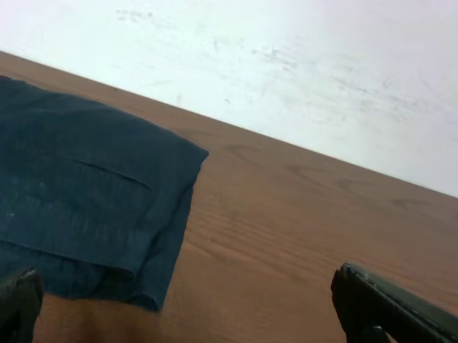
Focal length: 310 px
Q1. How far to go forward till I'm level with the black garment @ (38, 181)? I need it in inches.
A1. 6.6

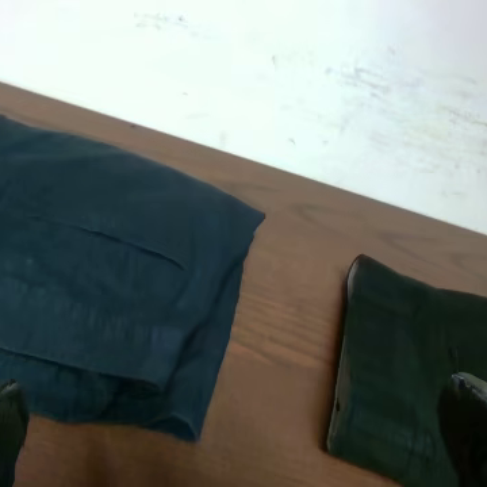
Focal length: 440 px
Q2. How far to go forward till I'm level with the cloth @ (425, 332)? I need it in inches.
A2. 8.7

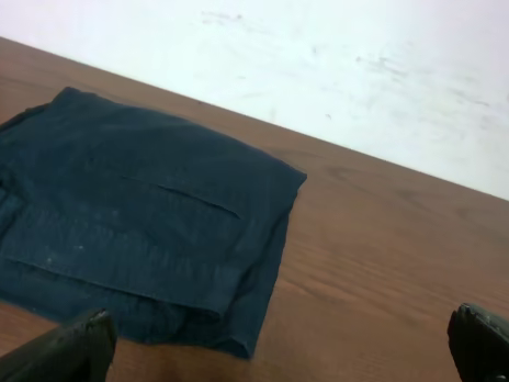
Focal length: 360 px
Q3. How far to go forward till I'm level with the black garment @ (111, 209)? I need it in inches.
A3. 6.7

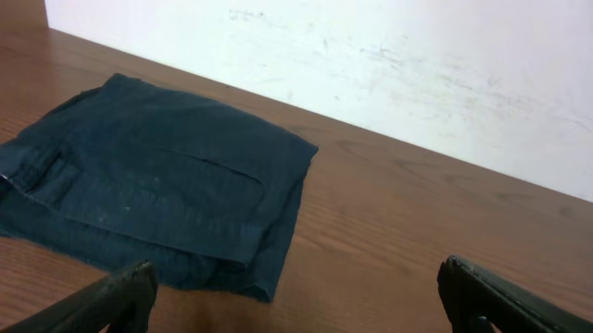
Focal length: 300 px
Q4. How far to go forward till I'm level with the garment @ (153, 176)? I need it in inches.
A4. 6.7

